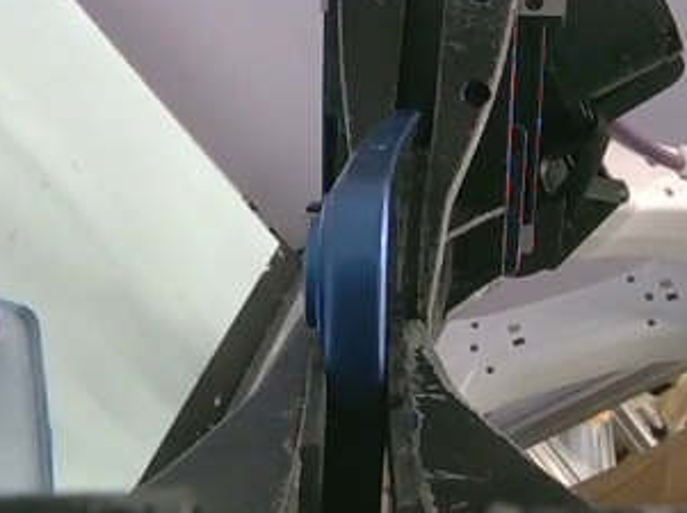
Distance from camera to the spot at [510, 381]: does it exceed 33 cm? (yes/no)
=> Yes.
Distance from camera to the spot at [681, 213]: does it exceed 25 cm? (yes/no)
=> Yes.
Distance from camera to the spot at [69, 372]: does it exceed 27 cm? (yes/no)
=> Yes.
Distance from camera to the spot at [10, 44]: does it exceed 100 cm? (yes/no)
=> No.
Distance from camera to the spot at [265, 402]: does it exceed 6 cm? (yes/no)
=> Yes.
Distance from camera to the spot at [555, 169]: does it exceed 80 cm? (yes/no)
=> No.
